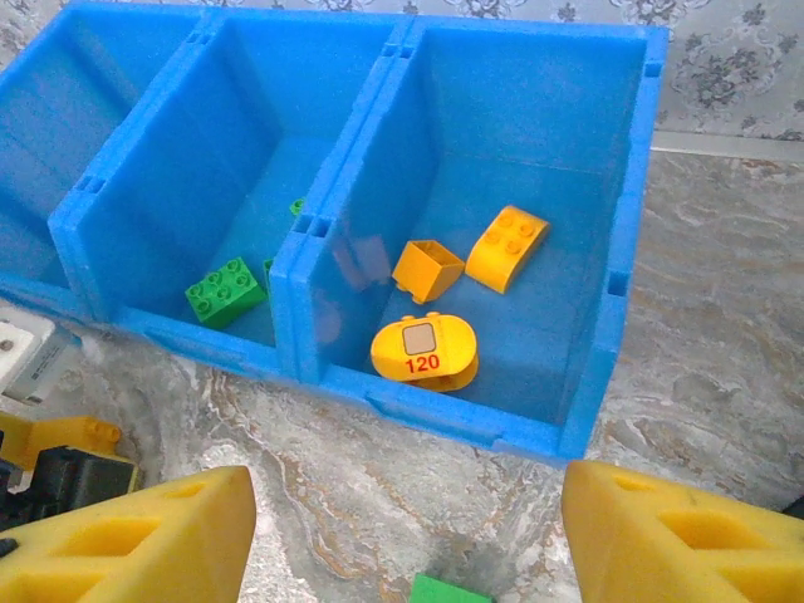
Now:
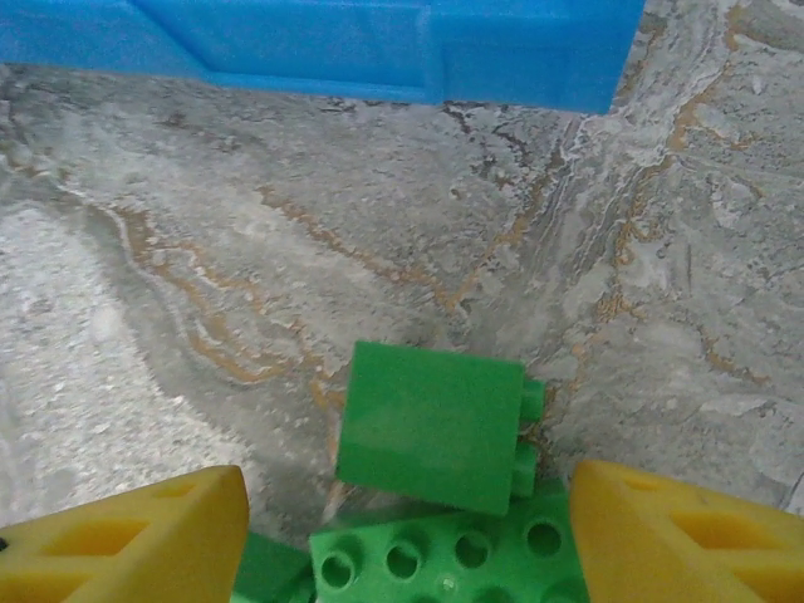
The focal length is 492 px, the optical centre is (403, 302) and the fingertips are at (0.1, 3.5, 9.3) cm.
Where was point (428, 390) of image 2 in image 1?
out of view
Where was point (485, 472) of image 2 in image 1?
out of view
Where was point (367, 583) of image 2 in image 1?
out of view
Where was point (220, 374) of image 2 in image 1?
[328, 569]
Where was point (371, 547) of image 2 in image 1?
out of view
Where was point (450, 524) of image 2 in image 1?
out of view
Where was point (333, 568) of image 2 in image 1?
out of view
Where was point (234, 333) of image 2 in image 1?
[339, 546]
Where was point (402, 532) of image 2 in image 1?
out of view
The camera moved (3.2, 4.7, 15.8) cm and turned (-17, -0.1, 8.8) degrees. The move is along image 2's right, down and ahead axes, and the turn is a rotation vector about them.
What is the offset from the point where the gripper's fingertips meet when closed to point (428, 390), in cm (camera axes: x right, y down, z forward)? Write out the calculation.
Match in image 1: out of view, so can't triangulate
Depth ≈ 10.6 cm
Right of the camera = (x − centre x) × depth / focal length = (428 − 403) × 10.6 / 492 = 0.5 cm
Down from the camera = (y − centre y) × depth / focal length = (390 − 302) × 10.6 / 492 = 1.9 cm
From the fingertips = (right, down, depth) − fingertips = (0.5, 1.9, 10.6) − (0.1, 3.5, 9.3) = (0.4, -1.6, 1.3) cm
Between the fingers? no
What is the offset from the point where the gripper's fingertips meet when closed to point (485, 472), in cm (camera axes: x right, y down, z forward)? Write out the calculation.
Match in image 1: out of view, so can't triangulate
Depth ≈ 10.2 cm
Right of the camera = (x − centre x) × depth / focal length = (485 − 403) × 10.2 / 492 = 1.7 cm
Down from the camera = (y − centre y) × depth / focal length = (472 − 302) × 10.2 / 492 = 3.5 cm
From the fingertips = (right, down, depth) − fingertips = (1.7, 3.5, 10.2) − (0.1, 3.5, 9.3) = (1.6, 0.0, 0.9) cm
Between the fingers? maybe
